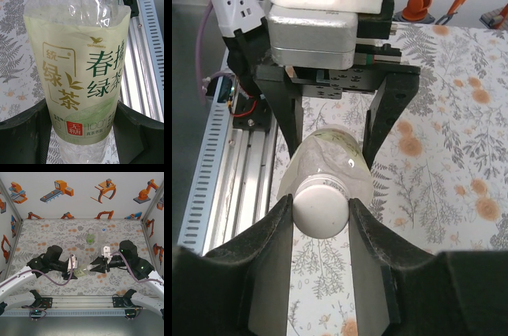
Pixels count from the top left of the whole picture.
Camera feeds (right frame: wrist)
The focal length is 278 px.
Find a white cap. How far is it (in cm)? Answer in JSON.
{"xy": [320, 206], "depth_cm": 13.7}
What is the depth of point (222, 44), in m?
0.619
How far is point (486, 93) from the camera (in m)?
0.607
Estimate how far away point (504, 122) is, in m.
0.573
